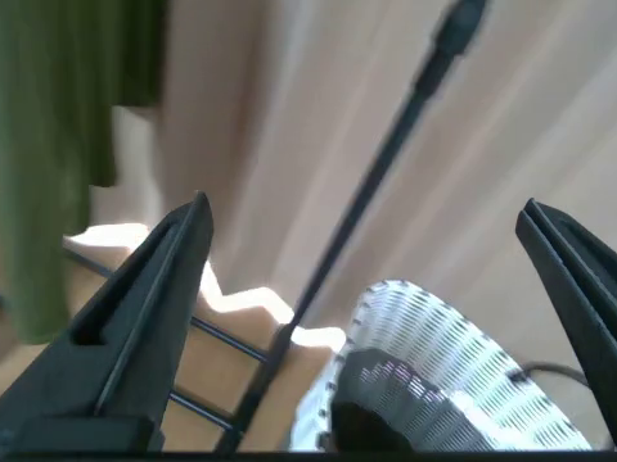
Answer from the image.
Along the camera's viewing axis, the point at (432, 388) is 668 millimetres out.
In camera coordinates, the point at (535, 44) has a depth of 514 millimetres.
Taking depth into account, the point at (275, 57) and the point at (535, 44) are 362 millimetres apart.
A straight line from the point at (300, 137) to the point at (268, 299) would be 395 millimetres long.
In this image, the depth of the point at (309, 140) is roughly 712 millimetres.
The segment joining the point at (309, 140) and the point at (98, 248) has a length of 535 millimetres.
